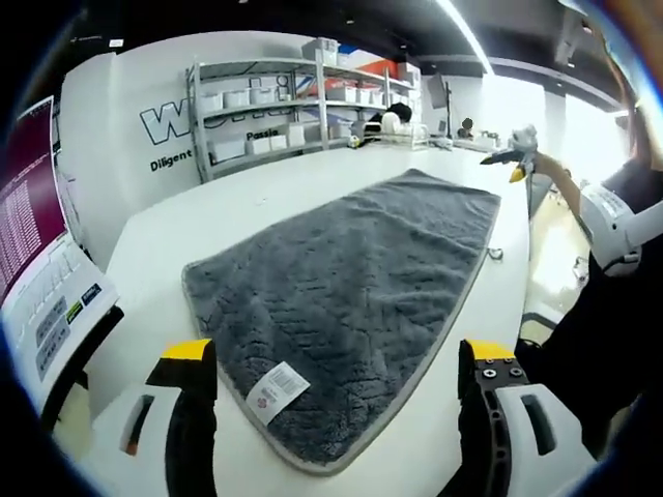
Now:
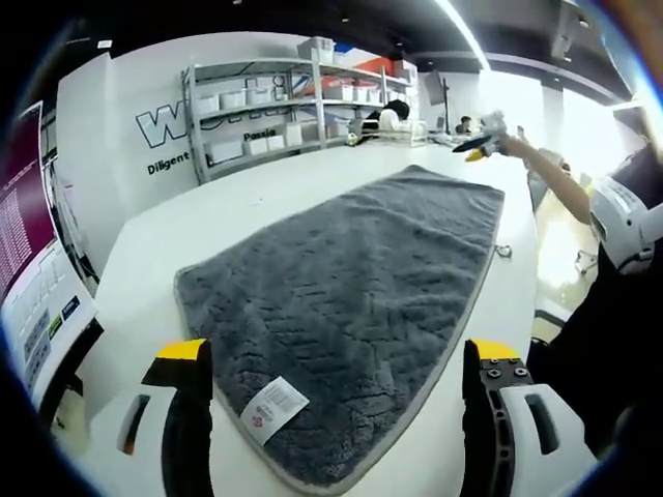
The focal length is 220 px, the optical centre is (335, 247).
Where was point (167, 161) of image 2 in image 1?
[170, 158]
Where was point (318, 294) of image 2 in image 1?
[319, 289]
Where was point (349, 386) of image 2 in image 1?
[346, 371]
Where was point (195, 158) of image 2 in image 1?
[198, 156]
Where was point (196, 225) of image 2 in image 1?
[201, 222]
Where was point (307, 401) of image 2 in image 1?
[308, 384]
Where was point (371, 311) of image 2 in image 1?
[367, 304]
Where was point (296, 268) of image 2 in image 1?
[299, 265]
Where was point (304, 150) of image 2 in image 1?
[306, 151]
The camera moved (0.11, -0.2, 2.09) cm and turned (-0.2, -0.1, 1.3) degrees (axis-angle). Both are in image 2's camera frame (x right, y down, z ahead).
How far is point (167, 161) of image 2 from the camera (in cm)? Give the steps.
Same point in image 1: (170, 158)
Lens distortion: too large to triangulate
Estimated depth ≈ 180.1 cm
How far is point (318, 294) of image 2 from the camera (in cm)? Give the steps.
Same point in image 1: (319, 289)
Lens distortion: small
Corrected for the turn = (319, 289) rotated by (0.2, 0.1, -1.3) degrees = (320, 289)
Parallax in y = 289 - 294 = -5 px, too small to triangulate
Estimated depth ≈ 22.4 cm
